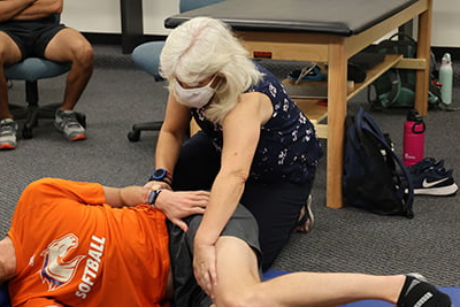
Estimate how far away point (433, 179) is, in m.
3.05
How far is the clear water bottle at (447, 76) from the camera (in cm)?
425.8
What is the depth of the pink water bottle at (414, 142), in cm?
326.0
